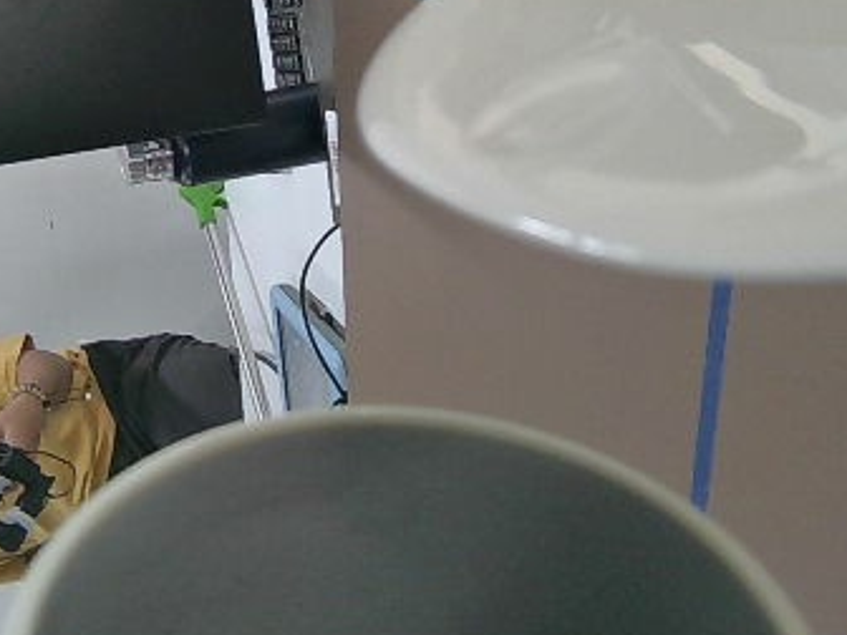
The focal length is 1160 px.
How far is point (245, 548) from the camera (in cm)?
15.1
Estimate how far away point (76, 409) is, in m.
2.119
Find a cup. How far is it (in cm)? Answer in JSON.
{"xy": [359, 598], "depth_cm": 15.6}
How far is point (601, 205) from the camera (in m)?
0.086
